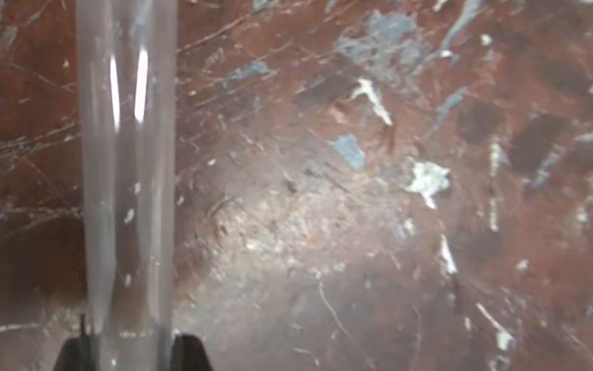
Let me know the depth of the surface at (x=166, y=88). Use centimetres. Use a full sentence.
Answer:
The surface at (x=166, y=88) sits 10.2cm from the camera.
Let me know the depth of the surface at (x=520, y=179). Use centimetres. Use a full sentence.
Answer:
The surface at (x=520, y=179) sits 14.0cm from the camera.
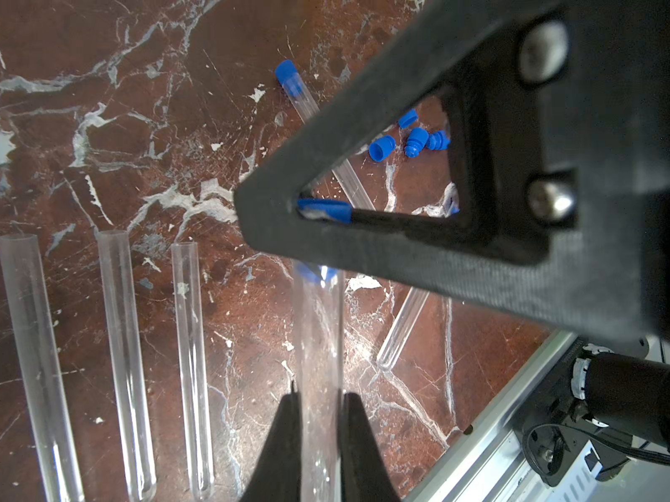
Let me know the depth of the surface at (x=76, y=79). Use centimetres. Use a full sentence.
Answer:
The surface at (x=76, y=79) sits 16.9cm from the camera.
Let me know the depth of the surface at (x=396, y=196). Use centimetres. Use a full sentence.
Answer:
The surface at (x=396, y=196) sits 24.5cm from the camera.
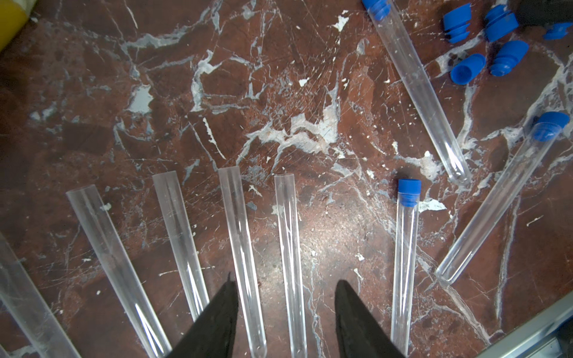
Let me know the depth of the loose stoppers located at (x=468, y=67). Use centimetres. Use a full sentence.
Answer:
The loose stoppers located at (x=468, y=67) sits 15.0cm from the camera.
Let me know the depth of the surface at (x=411, y=179). Use centimetres. Use a full sentence.
Answer:
The surface at (x=411, y=179) sits 17.0cm from the camera.
